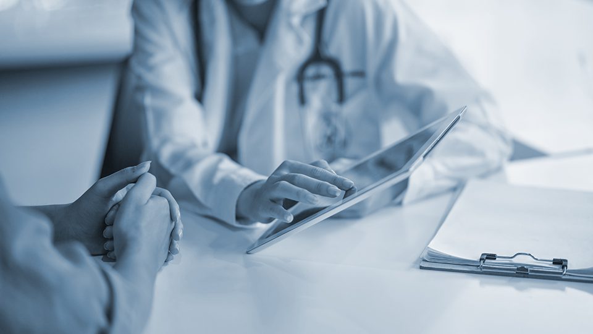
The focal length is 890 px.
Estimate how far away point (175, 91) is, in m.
1.319
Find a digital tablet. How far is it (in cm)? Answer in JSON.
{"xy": [365, 179], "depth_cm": 97.5}
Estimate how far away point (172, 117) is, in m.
1.287
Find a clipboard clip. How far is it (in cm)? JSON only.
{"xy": [522, 268], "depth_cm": 85.1}
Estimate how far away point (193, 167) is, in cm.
112.7
